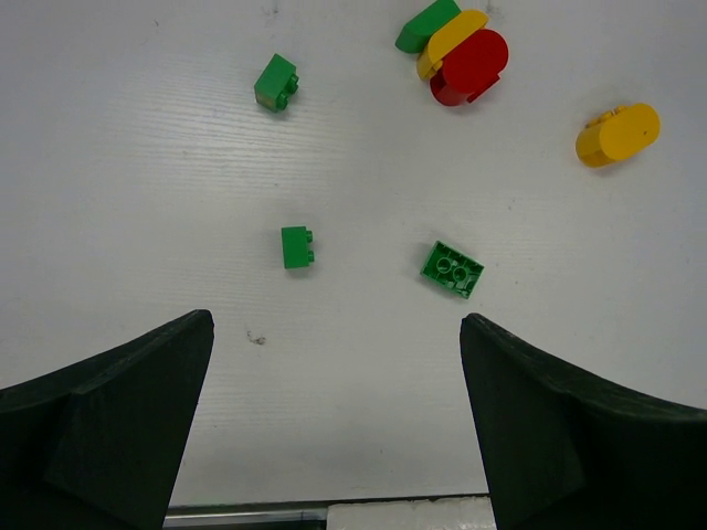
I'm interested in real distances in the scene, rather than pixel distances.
What is the direct line distance between pixel (689, 75) and pixel (614, 399)? No need to be exact.
Answer:
49 cm
What is the direct line distance between pixel (567, 244) and pixel (336, 358)? No need to be exact.
Answer:
24 cm
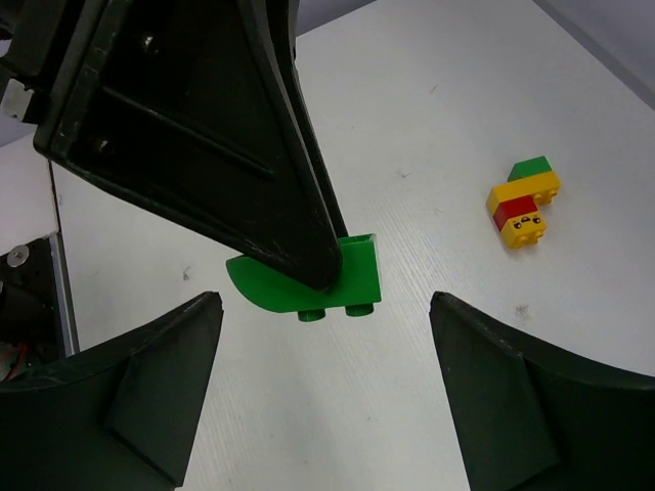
What is the direct line distance between pixel (572, 84) and pixel (288, 194)? No need to be exact.
Answer:
51 cm
What is the direct line distance between pixel (457, 242) and pixel (613, 136)? No need to be exact.
Answer:
22 cm
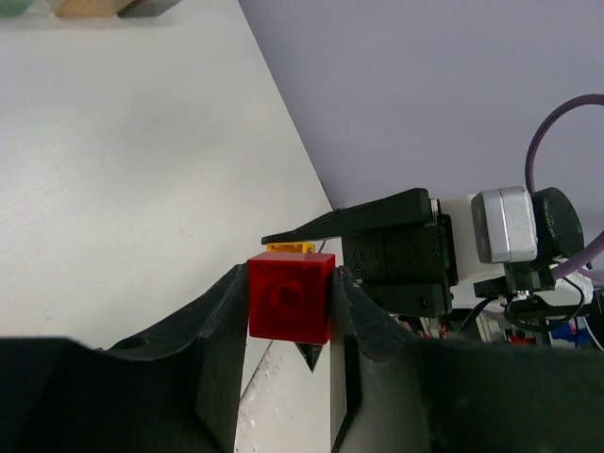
What is the direct line distance between pixel (330, 140) and pixel (296, 331)? No need to be exact.
Answer:
74 cm
What is the direct line distance between pixel (546, 102) and pixel (25, 206)? No need to be exact.
Answer:
79 cm
